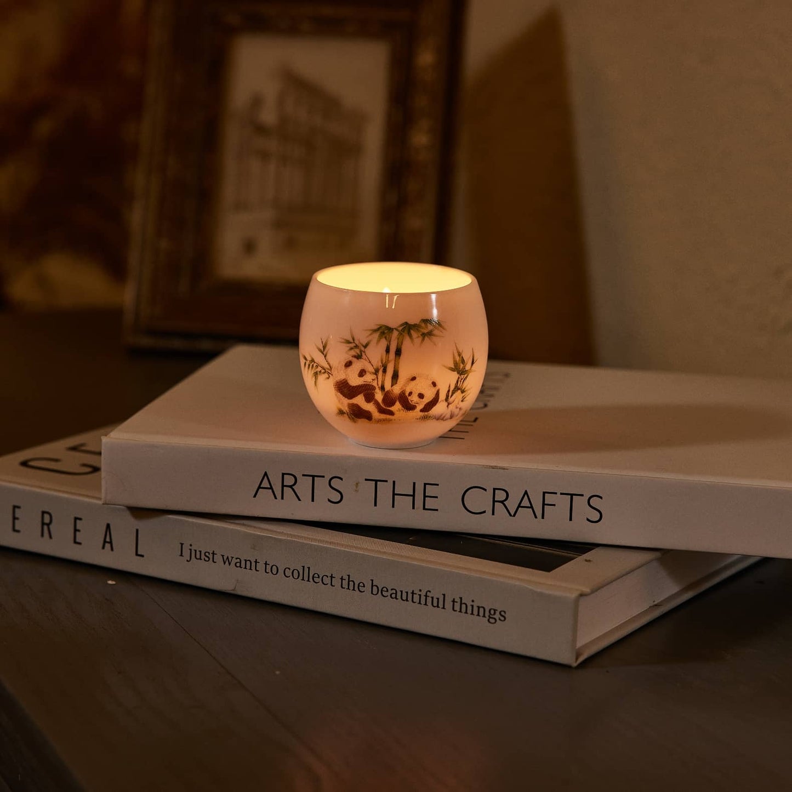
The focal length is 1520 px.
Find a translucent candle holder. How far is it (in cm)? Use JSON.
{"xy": [393, 350], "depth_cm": 60.1}
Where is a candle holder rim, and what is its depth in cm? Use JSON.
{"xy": [395, 291], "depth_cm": 65.0}
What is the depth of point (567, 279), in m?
0.941
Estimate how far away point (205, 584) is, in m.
0.626
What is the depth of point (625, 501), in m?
0.593
